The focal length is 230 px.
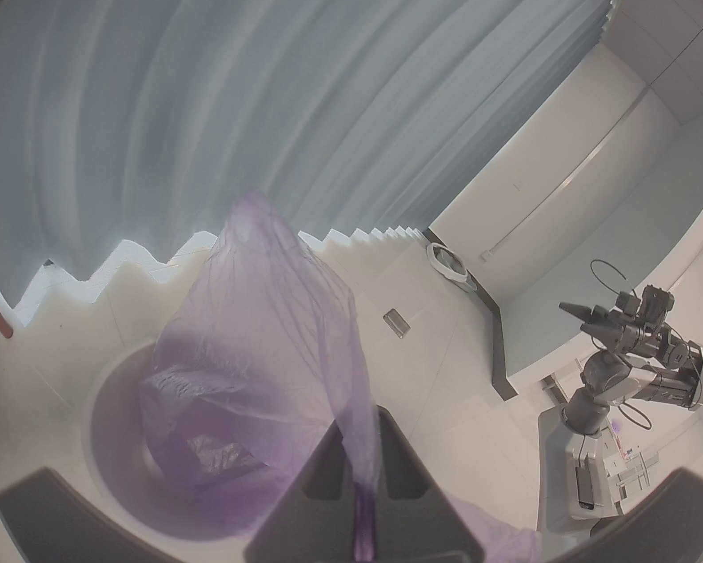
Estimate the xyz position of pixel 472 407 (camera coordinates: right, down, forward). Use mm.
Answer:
(524, 543, 841)

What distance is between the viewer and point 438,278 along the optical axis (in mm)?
1646

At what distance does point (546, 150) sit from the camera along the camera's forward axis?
1.365 metres

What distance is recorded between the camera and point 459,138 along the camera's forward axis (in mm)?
1021

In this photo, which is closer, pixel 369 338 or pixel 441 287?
pixel 369 338

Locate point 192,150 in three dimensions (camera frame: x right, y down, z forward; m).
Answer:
(-0.285, -0.237, 0.332)

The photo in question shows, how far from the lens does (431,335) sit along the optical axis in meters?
1.041

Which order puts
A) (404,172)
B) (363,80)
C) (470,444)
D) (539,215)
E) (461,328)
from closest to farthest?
(363,80)
(470,444)
(404,172)
(461,328)
(539,215)

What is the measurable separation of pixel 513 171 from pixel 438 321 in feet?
4.902

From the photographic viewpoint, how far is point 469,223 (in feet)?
6.151

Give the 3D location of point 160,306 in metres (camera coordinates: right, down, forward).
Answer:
(-0.463, 0.056, 0.461)

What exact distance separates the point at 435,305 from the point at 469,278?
0.808 metres

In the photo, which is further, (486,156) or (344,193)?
(486,156)

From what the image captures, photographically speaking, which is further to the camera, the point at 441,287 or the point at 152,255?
the point at 441,287

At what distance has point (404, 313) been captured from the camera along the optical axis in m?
1.040

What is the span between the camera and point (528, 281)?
1.701m

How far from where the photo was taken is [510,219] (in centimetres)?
167.9

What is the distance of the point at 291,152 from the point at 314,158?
7.0cm

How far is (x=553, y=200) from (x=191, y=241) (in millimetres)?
2368

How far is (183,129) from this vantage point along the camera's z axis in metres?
0.302

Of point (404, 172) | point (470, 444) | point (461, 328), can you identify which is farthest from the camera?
point (461, 328)

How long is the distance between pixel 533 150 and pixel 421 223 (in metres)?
1.173

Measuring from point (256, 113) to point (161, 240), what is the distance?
0.371 meters
